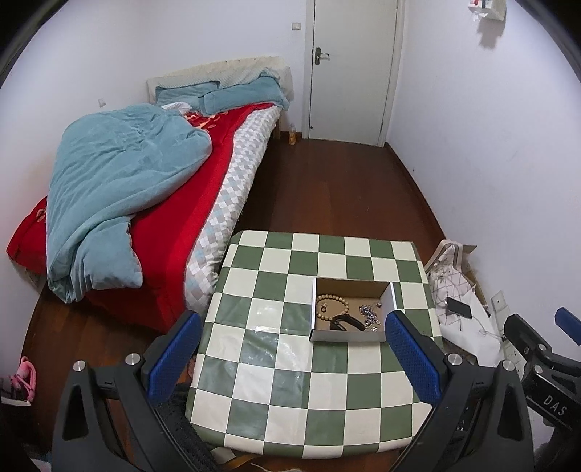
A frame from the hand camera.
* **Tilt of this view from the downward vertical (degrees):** 44
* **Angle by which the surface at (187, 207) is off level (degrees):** 6
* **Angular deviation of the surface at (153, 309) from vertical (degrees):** 16
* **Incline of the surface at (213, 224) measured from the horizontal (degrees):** 32
